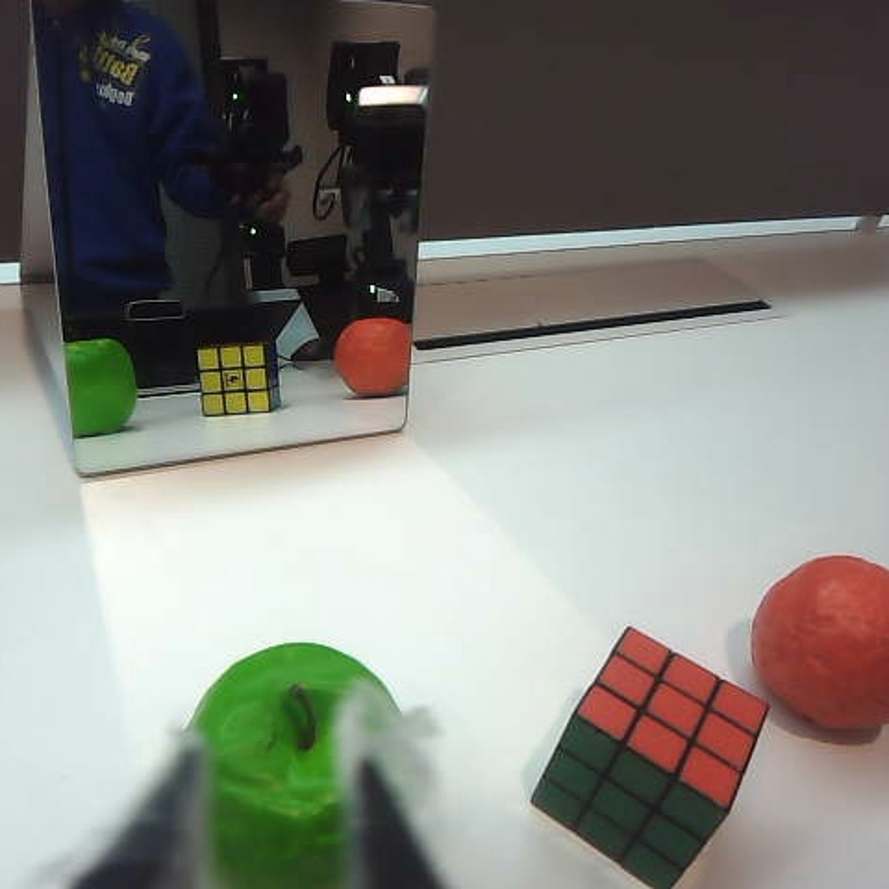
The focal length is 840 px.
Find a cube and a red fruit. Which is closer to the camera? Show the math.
Cube: pixel (649, 763), depth ~ 28.8 cm
Red fruit: pixel (843, 643), depth ~ 34.9 cm
Comparison: 28.8 < 34.9
Answer: cube
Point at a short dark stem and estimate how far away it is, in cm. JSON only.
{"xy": [299, 695], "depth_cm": 26.3}
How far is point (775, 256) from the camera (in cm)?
86.8
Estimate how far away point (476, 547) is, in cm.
44.6
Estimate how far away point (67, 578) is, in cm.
38.6
